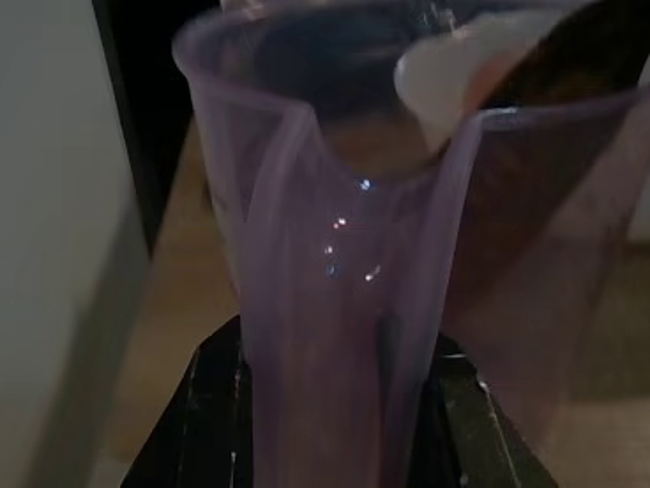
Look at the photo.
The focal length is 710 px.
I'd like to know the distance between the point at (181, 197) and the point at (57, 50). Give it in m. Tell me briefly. Roughly 0.171 m.
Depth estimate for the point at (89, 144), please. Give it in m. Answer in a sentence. I'd estimate 0.465 m.
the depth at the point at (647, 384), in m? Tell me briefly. Maybe 0.209 m.
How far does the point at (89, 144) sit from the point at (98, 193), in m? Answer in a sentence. They're about 0.034 m apart.
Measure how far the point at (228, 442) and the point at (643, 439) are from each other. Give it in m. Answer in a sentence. The distance is about 0.156 m.
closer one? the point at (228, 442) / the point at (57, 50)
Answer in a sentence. It looks like the point at (228, 442) is nearer.
